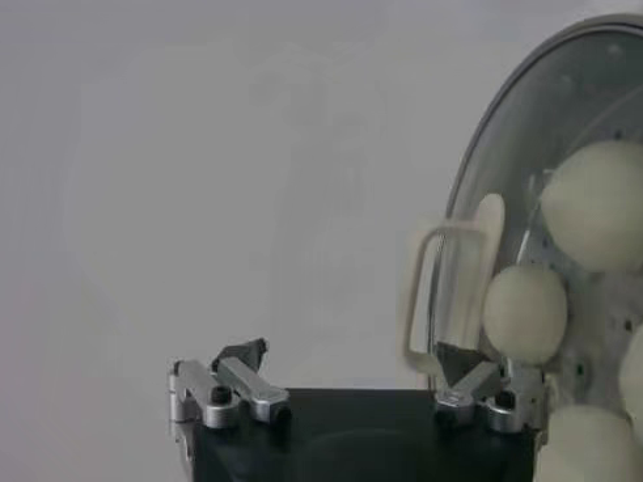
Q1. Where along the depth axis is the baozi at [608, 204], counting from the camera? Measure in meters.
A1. The depth is 0.219 m.

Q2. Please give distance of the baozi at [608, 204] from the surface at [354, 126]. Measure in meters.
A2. It's about 0.330 m.

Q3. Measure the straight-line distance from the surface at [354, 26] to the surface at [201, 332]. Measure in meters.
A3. They're about 0.402 m apart.

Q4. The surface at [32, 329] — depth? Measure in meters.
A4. It's 0.514 m away.

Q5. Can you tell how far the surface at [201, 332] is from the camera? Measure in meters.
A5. It's about 0.519 m away.

